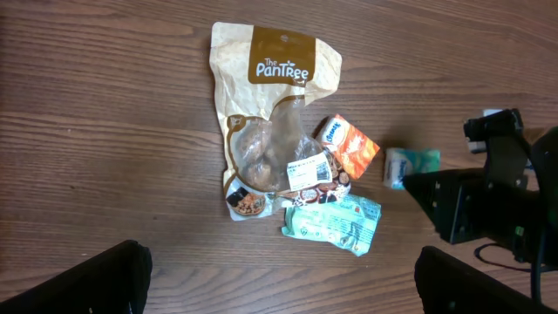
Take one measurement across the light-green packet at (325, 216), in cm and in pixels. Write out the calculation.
True size ~ 10.6 cm
Edge pixels: (293, 207), (375, 230)
Size in the image = sqrt((375 - 293)**2 + (230 - 207)**2) = 85 px
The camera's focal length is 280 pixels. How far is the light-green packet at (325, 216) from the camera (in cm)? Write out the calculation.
Depth = focal length * true size / size in the image = 280 * 10.6 / 85 = 34.9 cm
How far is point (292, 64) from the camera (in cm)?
28.7
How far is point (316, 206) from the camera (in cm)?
34.1
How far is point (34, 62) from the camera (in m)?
0.292
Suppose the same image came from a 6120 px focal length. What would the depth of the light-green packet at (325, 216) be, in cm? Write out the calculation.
Depth = focal length * true size / size in the image = 6120 * 10.6 / 85 = 763.2 cm
